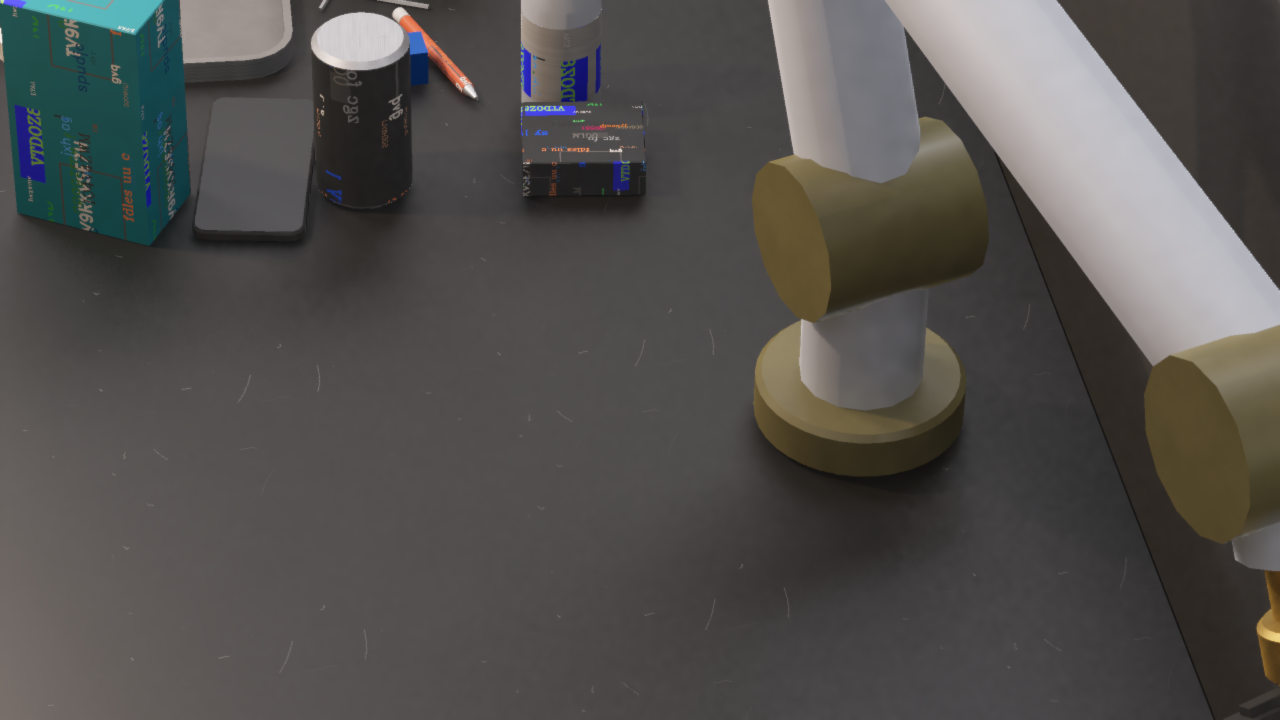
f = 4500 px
Give the depth of the pen near (437,55) relative to the camera. Use feet. Answer: 10.5 ft
Give the depth of the box near (583,148) relative to the camera. Use feet. Answer: 10.1 ft
Give the depth of the can near (362,110) relative to the camera. Use feet. Answer: 9.9 ft
